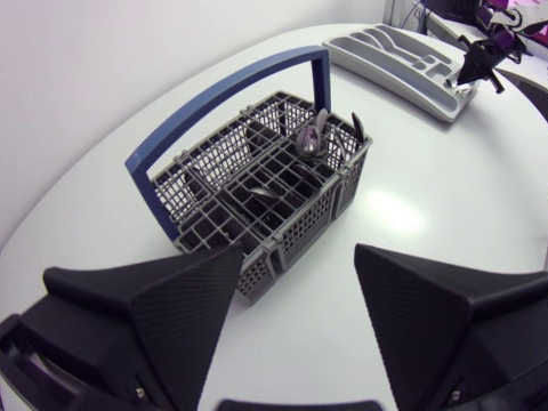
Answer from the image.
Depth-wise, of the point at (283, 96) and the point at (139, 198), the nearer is the point at (283, 96).
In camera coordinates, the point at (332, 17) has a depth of 83 centimetres.
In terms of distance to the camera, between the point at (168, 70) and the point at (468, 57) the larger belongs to the point at (168, 70).
